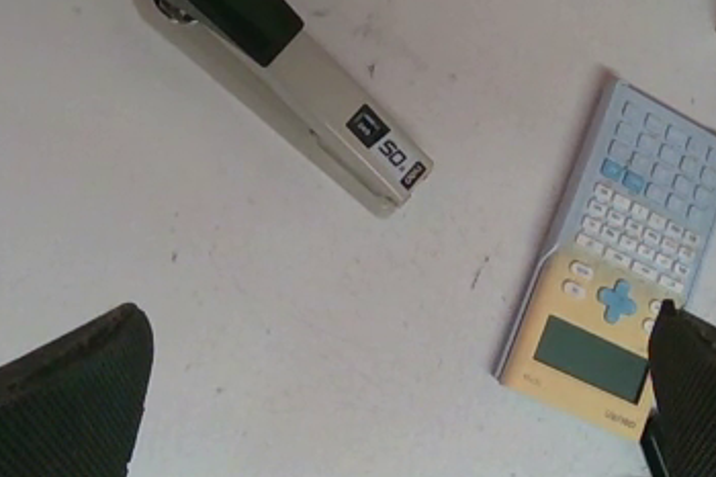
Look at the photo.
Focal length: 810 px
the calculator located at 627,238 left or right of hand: right
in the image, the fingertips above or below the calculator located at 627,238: below
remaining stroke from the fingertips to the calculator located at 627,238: 0.162 meters
